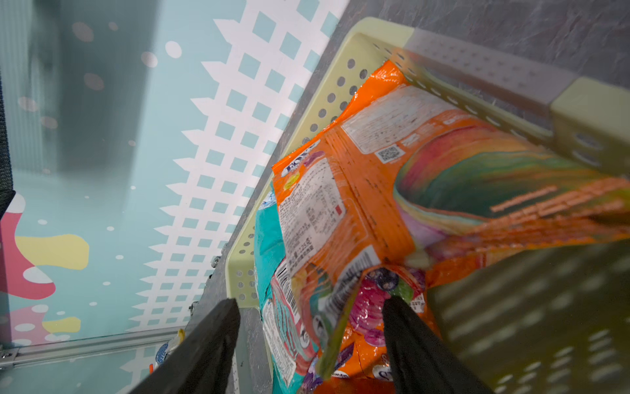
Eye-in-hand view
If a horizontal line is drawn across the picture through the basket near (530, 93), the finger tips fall below it.
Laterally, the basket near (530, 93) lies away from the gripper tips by 7.9 centimetres right.
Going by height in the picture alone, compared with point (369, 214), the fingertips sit lower.
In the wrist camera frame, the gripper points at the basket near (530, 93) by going up.
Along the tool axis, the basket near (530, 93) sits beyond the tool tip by 2.4 centimetres.
